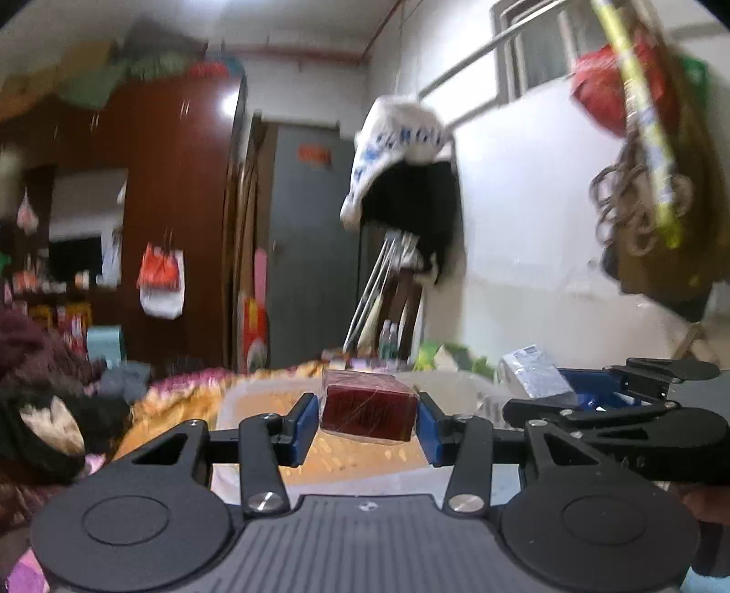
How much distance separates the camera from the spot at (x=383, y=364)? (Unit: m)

1.597 meters

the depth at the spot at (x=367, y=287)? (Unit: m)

2.096 meters

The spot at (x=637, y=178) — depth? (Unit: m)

0.400 meters

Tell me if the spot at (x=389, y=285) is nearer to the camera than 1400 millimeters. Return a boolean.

false

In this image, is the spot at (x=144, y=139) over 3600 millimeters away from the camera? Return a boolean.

false

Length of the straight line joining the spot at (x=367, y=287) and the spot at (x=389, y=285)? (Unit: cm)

22.1 centimeters

